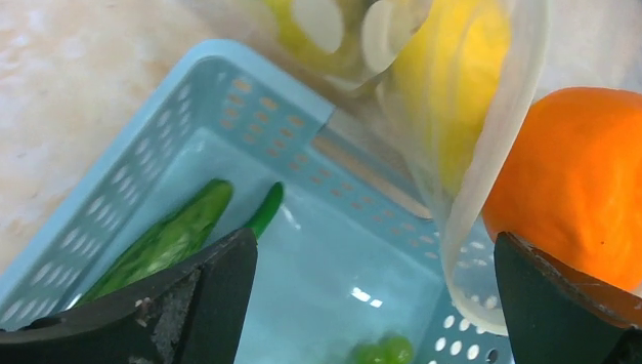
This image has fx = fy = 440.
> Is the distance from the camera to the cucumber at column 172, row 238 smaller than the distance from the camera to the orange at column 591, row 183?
no
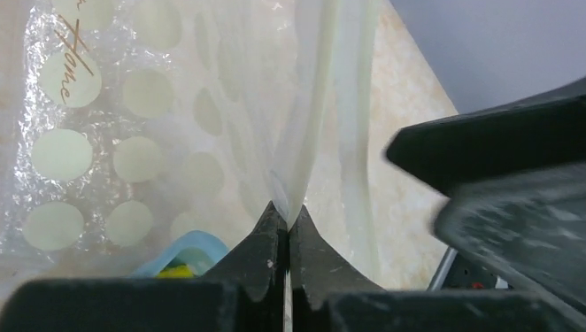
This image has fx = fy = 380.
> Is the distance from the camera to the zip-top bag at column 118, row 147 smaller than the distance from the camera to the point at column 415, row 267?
yes
